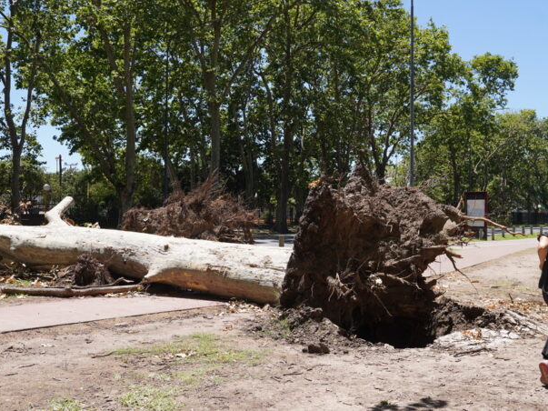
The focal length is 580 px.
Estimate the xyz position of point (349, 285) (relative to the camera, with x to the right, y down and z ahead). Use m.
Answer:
(0.92, 0.98, 7.02)

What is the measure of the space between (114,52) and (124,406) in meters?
26.4

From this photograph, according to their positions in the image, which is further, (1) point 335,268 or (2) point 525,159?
(2) point 525,159

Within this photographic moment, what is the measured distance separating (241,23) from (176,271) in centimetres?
2056

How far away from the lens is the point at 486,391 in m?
4.58

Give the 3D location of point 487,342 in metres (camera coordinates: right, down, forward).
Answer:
(2.38, 1.52, 6.34)

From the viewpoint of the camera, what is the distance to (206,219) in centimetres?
1314

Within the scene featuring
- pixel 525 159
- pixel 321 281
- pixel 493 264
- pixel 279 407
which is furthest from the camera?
pixel 525 159

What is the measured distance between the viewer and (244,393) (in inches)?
178

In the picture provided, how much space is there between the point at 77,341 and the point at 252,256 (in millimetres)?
3281

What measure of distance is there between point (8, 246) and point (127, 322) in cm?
536

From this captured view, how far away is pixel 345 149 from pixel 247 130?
6.65 m

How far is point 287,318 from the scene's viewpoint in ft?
23.0

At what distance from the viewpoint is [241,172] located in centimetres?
4848

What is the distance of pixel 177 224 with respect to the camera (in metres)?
13.1

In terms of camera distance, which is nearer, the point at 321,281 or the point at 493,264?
the point at 321,281

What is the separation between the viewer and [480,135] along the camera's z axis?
41.0 meters

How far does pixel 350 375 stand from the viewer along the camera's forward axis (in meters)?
5.12

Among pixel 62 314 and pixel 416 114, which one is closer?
pixel 62 314

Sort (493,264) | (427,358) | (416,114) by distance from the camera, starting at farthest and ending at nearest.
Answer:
(416,114) → (493,264) → (427,358)

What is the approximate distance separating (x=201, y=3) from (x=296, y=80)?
674 centimetres

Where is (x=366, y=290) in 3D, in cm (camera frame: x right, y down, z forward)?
(114, 104, 707)

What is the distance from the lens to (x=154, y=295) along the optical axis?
9.76 metres
